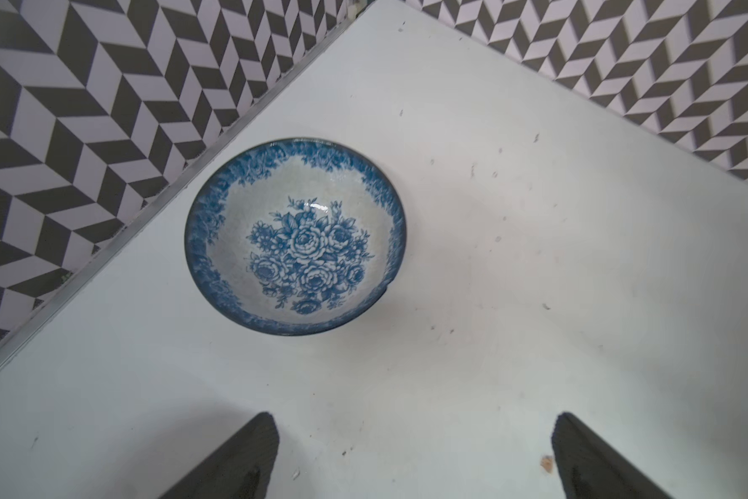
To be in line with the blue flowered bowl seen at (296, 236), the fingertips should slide 3 inches to the left.
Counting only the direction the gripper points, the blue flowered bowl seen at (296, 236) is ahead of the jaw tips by 6 inches.
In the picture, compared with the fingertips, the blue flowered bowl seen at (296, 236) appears higher.
